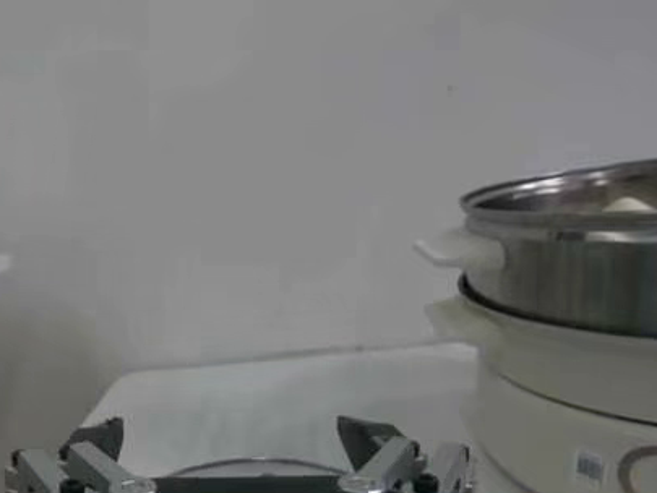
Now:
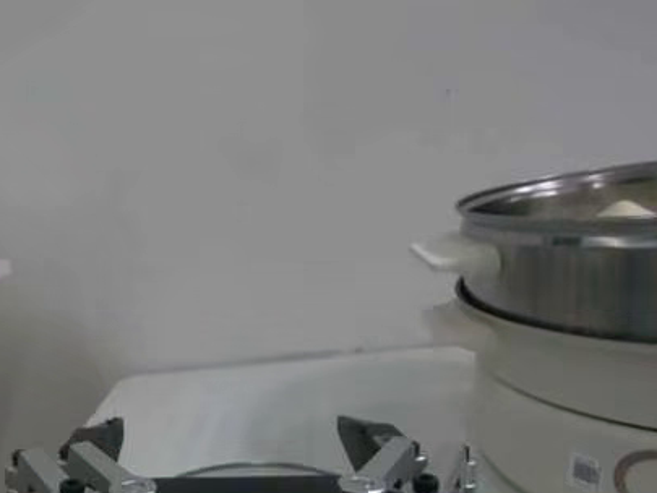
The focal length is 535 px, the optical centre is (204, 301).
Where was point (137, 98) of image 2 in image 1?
[138, 93]
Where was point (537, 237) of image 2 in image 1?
[542, 232]
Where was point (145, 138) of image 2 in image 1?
[146, 134]
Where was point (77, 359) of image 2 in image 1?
[76, 355]
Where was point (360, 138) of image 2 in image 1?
[362, 135]
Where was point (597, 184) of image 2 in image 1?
[601, 181]
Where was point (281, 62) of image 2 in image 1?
[283, 58]
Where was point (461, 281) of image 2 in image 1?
[464, 277]
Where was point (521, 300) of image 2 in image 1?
[525, 296]
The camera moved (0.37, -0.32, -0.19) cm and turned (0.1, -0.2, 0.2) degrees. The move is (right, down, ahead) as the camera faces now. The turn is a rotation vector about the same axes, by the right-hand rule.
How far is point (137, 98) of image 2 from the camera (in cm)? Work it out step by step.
In image 1: (138, 93)
Lens distortion: small
With the camera's turn undone = (138, 93) rotated by (-0.1, 0.2, -0.2) degrees = (139, 94)
Disparity in y = 94 - 98 = -4 px, too small to triangulate
Depth ≈ 71.1 cm
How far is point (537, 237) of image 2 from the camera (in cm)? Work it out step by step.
In image 1: (542, 232)
Lens distortion: small
With the camera's turn undone = (542, 232) rotated by (-0.1, 0.2, -0.2) degrees = (544, 232)
Disparity in x = 544 - 537 = 7 px, too small to triangulate
Depth ≈ 33.3 cm
